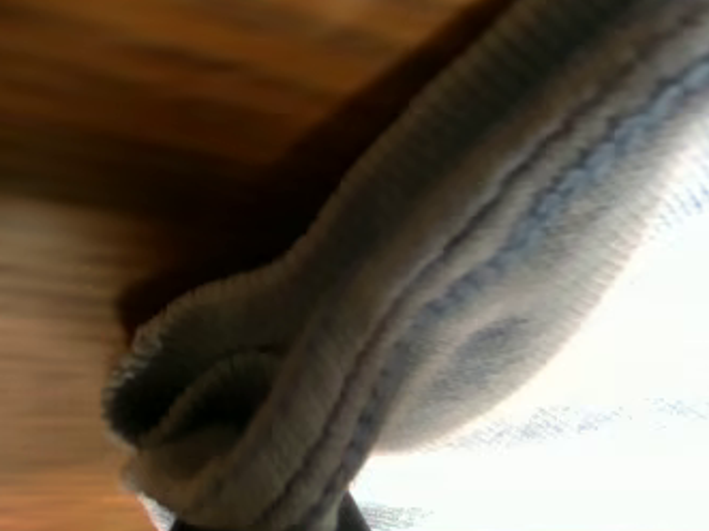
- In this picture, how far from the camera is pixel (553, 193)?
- 6.9 cm
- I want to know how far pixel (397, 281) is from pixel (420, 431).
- 3.4 cm
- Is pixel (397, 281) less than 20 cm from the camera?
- yep
